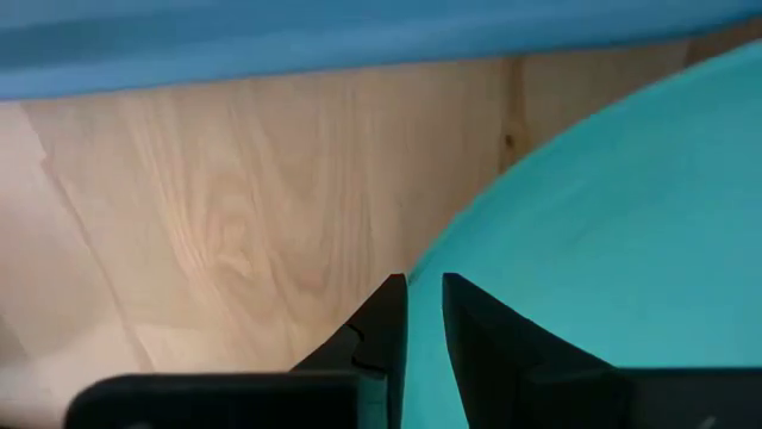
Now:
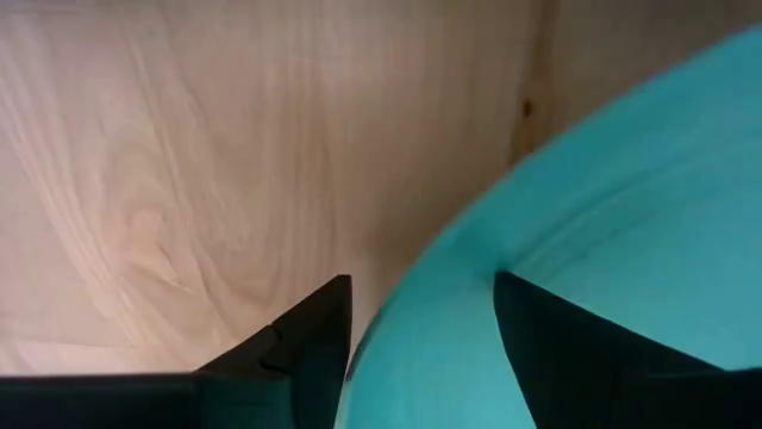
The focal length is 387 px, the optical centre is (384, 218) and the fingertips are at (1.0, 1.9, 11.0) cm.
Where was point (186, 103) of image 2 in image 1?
[264, 141]
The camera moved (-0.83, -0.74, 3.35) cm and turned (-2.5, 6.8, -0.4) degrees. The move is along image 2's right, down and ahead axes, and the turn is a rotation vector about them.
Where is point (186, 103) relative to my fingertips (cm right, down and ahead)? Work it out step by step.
Match in image 1: (264, 141)
Lens distortion: small, but the point shifts too little to triangulate reliably
Estimated depth ≈ 10.4 cm
Right of the camera = (x - centre x) * depth / focal length = (186 - 384) * 10.4 / 387 = -5.3 cm
Down from the camera = (y - centre y) * depth / focal length = (103 - 218) * 10.4 / 387 = -3.1 cm
Offset = (right, down, depth) - fingertips = (-5.3, -3.1, 10.4) - (1.0, 1.9, 11.0) = (-6.3, -5.0, -0.6) cm
Between the fingers? no
